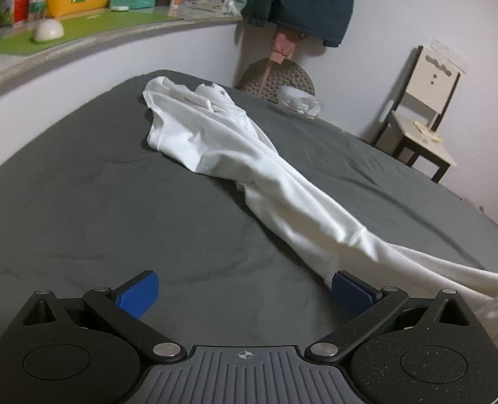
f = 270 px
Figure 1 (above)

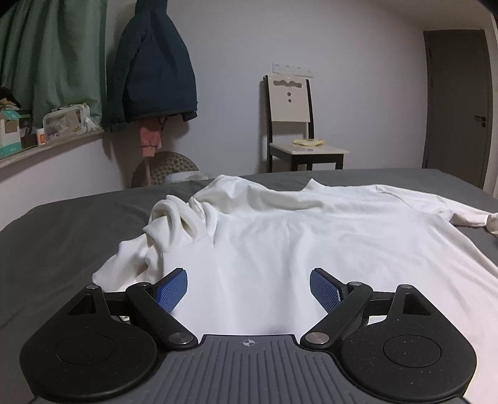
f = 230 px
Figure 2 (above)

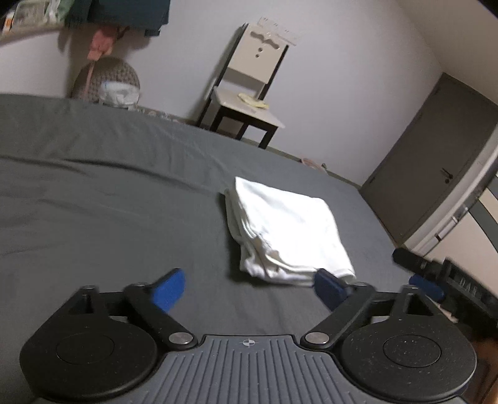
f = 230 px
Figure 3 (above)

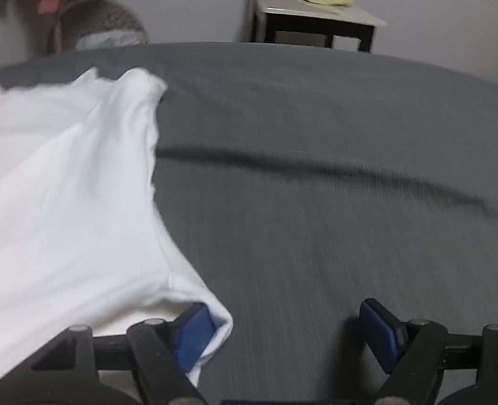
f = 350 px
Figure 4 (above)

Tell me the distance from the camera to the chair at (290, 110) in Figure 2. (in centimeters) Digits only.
159.5
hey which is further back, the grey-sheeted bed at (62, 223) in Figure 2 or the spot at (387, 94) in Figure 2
spot at (387, 94) in Figure 2
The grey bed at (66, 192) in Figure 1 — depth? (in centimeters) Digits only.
32.3
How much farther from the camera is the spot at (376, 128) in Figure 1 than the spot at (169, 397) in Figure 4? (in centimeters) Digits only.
174.7
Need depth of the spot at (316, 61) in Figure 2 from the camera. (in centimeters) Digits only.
153.5
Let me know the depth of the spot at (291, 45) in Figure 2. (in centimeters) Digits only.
143.8
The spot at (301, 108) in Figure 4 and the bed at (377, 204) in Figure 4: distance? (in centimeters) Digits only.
13.4
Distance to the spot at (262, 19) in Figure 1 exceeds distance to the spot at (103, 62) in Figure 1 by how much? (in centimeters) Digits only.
65.0
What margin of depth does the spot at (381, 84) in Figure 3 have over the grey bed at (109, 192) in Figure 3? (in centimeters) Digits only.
146.2
